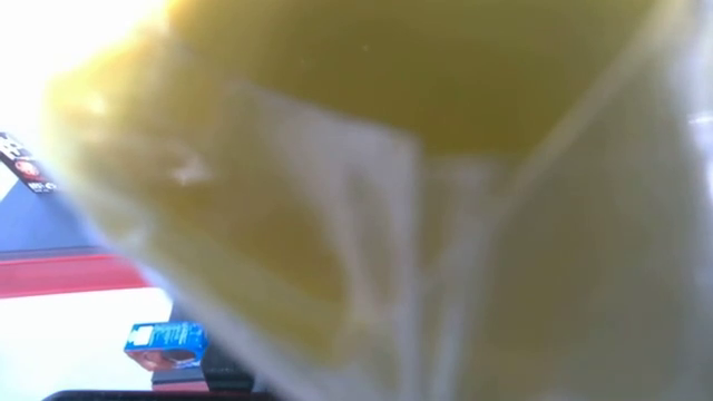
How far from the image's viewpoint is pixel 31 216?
37.5 cm

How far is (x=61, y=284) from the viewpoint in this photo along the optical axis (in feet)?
1.16

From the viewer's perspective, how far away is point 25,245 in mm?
350

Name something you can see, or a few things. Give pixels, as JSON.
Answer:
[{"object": "blurred yellow package", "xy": [368, 167]}]

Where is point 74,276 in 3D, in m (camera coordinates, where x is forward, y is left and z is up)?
(0.351, 0.274, -0.070)

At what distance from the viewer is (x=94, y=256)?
343mm

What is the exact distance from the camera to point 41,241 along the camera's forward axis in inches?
13.93

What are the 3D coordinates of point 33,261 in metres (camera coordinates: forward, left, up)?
(0.340, 0.303, -0.053)

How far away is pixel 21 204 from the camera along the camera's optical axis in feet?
1.27

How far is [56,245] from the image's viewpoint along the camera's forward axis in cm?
35.0

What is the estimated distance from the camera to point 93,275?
0.35 meters
